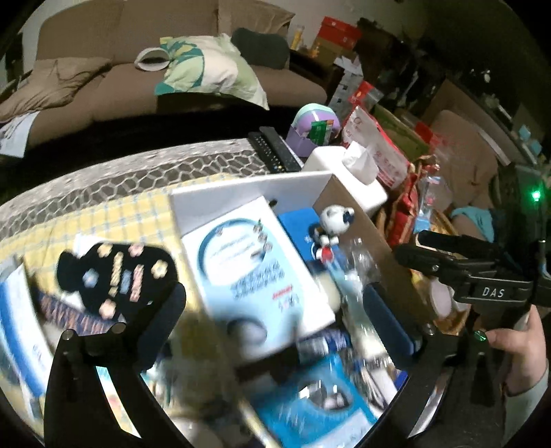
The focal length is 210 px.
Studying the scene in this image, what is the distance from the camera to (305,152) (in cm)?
52.6

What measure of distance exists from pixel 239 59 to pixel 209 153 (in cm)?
64.2

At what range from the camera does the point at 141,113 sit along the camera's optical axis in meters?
0.628

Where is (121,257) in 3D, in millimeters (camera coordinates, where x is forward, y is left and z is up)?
(234, 208, -46)

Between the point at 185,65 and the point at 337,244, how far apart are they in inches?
31.27

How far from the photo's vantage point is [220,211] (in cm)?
28.1

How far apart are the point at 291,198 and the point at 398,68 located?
2.693m

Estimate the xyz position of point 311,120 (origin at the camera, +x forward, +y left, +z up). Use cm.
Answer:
(47.5, -9.1, 25.2)

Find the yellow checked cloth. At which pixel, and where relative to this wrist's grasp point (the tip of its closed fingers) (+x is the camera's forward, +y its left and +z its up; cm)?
(114,214), offset (15.0, 26.5, 5.0)

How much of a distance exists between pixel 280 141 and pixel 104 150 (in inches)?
29.34

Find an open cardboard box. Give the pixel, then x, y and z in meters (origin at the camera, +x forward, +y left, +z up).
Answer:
(364, 220), at (0.302, -0.135, 0.004)

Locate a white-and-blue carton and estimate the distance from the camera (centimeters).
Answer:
(248, 261), 25.4 centimeters

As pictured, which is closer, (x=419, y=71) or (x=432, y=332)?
(x=432, y=332)

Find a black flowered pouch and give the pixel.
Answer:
[114, 275]

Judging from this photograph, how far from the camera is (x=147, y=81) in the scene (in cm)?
59.4

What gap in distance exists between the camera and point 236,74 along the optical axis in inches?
26.69

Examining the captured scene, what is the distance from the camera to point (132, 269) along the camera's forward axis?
0.767 feet

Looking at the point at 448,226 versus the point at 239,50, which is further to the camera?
the point at 239,50

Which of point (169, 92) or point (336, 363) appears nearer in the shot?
point (336, 363)

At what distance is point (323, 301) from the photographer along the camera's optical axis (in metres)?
0.222

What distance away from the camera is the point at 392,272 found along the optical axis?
269 mm
